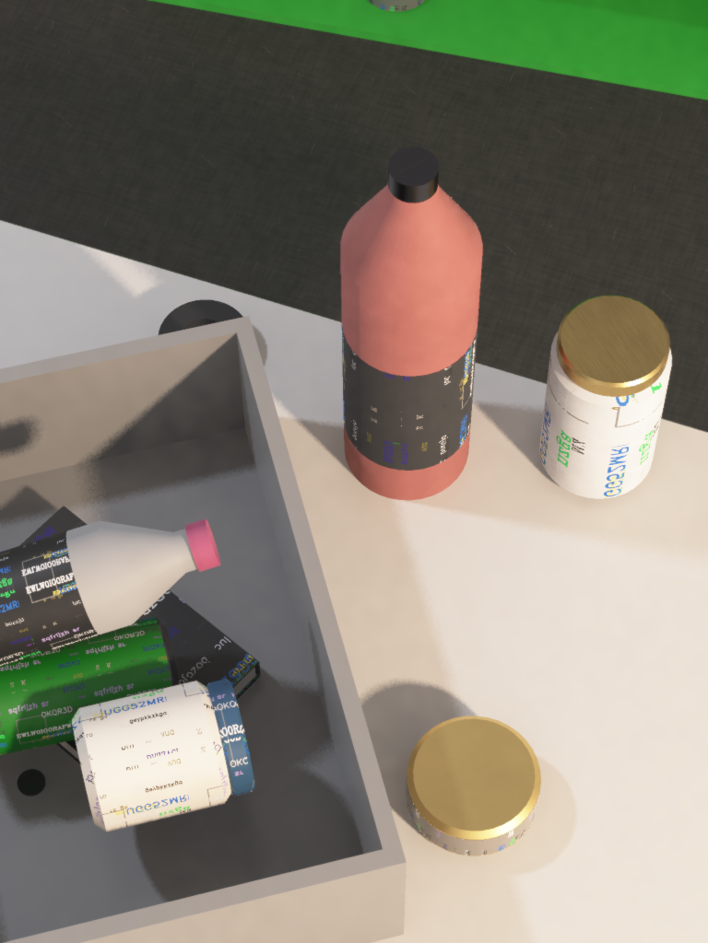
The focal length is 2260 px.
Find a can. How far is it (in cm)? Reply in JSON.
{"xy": [473, 785], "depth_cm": 142.4}
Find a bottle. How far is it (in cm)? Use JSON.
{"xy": [409, 332], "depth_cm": 140.1}
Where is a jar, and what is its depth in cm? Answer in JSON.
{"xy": [605, 396], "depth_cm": 146.7}
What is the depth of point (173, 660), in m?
1.42
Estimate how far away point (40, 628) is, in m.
1.36
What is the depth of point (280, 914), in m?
1.33
